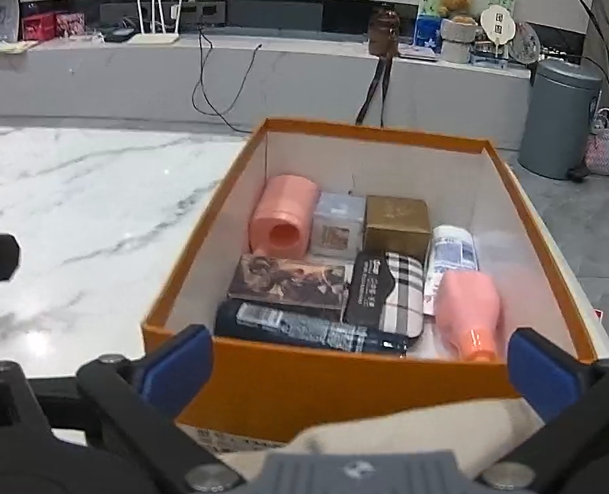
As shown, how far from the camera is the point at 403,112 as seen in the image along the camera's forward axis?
1830mm

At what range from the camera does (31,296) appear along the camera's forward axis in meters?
0.41

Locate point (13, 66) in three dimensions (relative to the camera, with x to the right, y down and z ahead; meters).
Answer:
(-1.295, -0.752, 1.845)

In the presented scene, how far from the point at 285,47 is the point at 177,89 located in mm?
448

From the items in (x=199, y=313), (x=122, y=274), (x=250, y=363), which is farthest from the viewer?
(x=122, y=274)

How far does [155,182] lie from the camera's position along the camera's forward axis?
60.1cm

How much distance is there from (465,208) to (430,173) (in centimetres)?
5.3

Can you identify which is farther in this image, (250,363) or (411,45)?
(411,45)

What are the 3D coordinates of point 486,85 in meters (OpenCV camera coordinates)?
(0.673, -0.604, 1.737)

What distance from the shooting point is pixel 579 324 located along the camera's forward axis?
239mm

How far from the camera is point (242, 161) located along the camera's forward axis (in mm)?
399

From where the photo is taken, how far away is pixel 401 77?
176.1 centimetres

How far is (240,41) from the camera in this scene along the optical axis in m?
1.83

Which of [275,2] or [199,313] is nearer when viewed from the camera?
[199,313]

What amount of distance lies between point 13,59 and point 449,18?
72.58 inches

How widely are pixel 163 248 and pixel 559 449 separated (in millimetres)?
456

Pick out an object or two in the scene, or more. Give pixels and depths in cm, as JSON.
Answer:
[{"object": "grey bin", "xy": [562, 116], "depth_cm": 154.4}, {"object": "plaid packet", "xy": [387, 291], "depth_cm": 40.0}, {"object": "pink bottle", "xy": [468, 308], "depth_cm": 35.2}, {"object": "gold box", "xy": [397, 221], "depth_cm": 45.2}, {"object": "dark tube", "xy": [303, 328], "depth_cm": 34.6}, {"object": "pink roll", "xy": [283, 217], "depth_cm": 43.3}]

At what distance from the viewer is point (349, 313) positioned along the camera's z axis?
0.38 m
